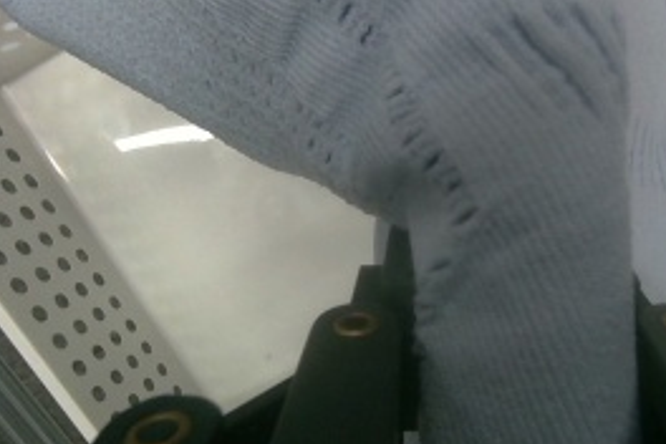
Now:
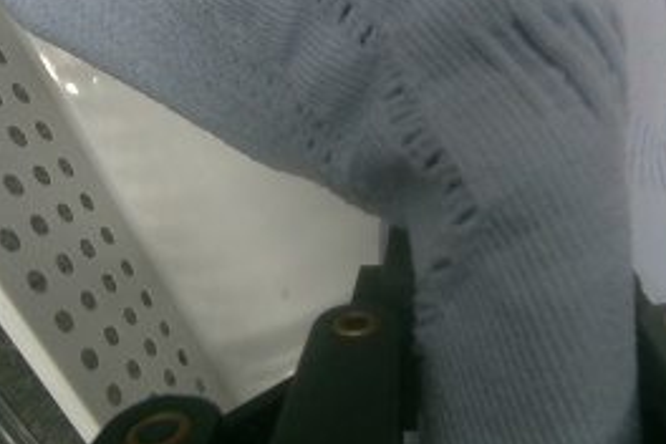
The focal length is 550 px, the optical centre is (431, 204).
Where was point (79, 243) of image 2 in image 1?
[109, 335]
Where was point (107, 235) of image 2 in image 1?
[130, 325]
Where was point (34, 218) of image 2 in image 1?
[76, 322]
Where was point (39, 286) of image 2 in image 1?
[81, 370]
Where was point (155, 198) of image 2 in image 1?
[165, 292]
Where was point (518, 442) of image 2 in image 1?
moved
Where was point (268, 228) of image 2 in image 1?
[251, 307]
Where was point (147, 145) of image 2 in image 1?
[157, 253]
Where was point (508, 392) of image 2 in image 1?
moved
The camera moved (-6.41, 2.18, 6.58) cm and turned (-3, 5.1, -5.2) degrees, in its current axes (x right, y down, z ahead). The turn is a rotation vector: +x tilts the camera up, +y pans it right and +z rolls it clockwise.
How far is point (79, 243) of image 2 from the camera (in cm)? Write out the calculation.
Same point in image 1: (109, 335)
Lens distortion: small
Corrected for the turn = (109, 335) rotated by (3, -5.1, 5.2) degrees = (33, 278)
Shift in x = 33 - 79 = -46 px
Pixels from centre = 33 - 431 = -398 px
Depth = (focal length * move right - pixels from centre * move ahead) / shift = (550 * (-6.41) - (-398) * 6.58) / (-46) = (-3525.5 - (-2618.84)) / (-46) = -906.66 / (-46) = 19.7 cm
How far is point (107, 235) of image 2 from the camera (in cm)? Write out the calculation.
Same point in image 1: (130, 325)
Lens distortion: small
Corrected for the turn = (130, 325) rotated by (3, -5.1, 5.2) degrees = (57, 270)
Shift in x = 57 - 107 = -50 px
Pixels from centre = 57 - 431 = -374 px
Depth = (focal length * move right - pixels from centre * move ahead) / shift = (550 * (-6.41) - (-374) * 6.58) / (-50) = (-3525.5 - (-2460.92)) / (-50) = -1064.58 / (-50) = 21.3 cm
